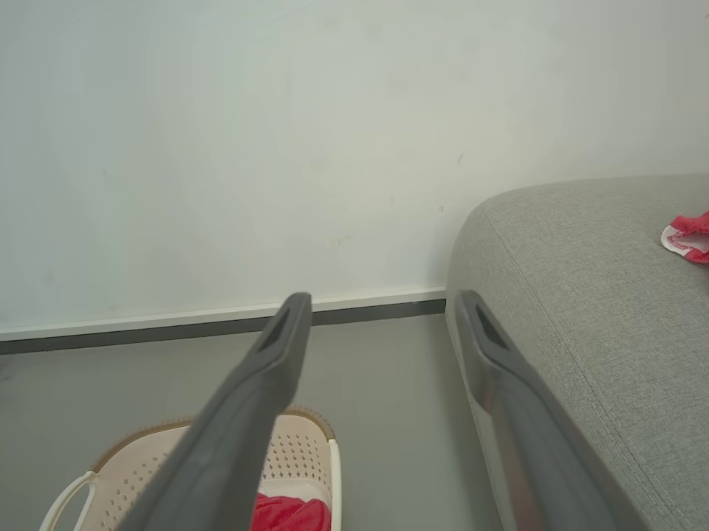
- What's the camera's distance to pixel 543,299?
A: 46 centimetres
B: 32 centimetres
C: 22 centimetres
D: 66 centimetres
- B
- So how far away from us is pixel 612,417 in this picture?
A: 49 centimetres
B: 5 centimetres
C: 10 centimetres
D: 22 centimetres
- D
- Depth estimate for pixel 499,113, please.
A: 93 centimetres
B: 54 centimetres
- B
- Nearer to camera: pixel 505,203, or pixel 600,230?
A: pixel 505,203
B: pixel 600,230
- B
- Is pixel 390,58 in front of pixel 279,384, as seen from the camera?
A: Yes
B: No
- B
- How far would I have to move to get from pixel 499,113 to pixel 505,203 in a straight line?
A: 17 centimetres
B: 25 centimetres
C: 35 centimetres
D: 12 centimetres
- A
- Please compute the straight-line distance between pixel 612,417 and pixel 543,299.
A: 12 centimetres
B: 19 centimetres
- A
